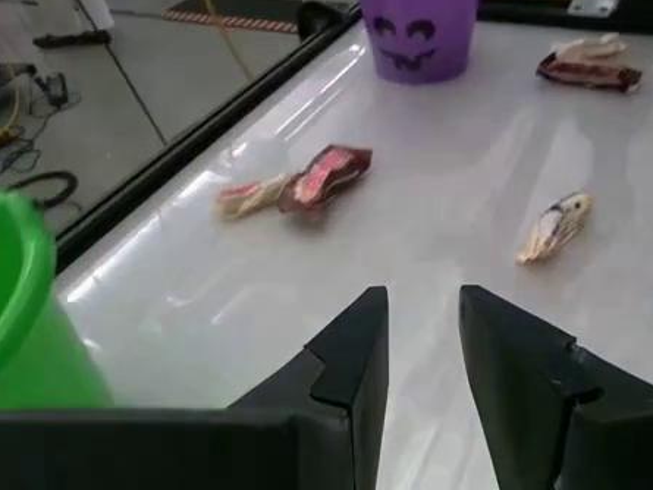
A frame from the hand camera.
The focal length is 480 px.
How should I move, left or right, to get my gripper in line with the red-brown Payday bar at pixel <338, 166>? Relative to the gripper, the red-brown Payday bar at pixel <338, 166> is on the left.
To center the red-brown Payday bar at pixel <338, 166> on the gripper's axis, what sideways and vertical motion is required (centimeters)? Aligning the claw with the red-brown Payday bar at pixel <338, 166> in the gripper frame takes 4.3 cm left and 3.0 cm down.
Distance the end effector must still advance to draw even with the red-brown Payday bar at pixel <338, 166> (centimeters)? The remaining forward travel before the fingers are even with the red-brown Payday bar at pixel <338, 166> is 29.7 cm.
